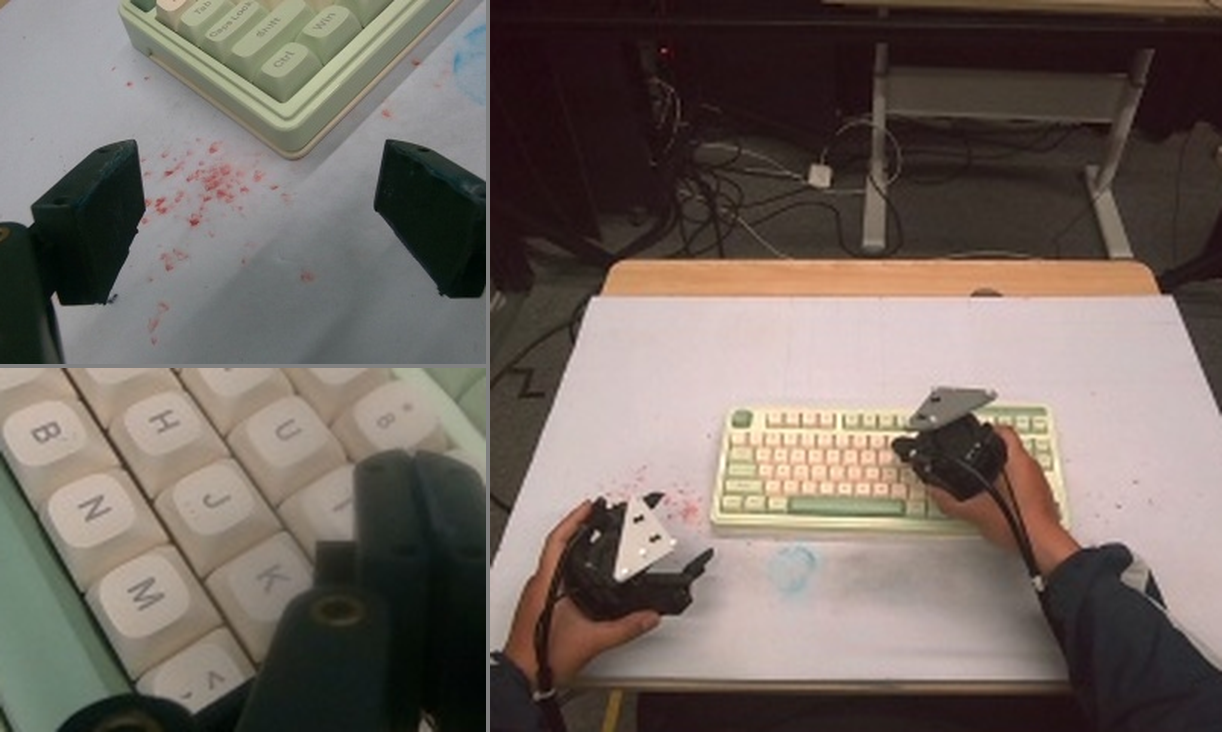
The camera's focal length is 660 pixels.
nearer the camera? the spot at pixel (460, 514) or the cream keys at (171, 429)
Reply in plain English.
Answer: The spot at pixel (460, 514) is in front.
i need the depth for the spot at pixel (305, 563)
I need it in centimetres. Reply in plain English.
Answer: Maybe 11.6 cm.
Please tell me the depth of the spot at pixel (46, 672) as seen from the camera. I need it in centimetres. Reply in plain English.
Answer: Looks like 11.1 cm.
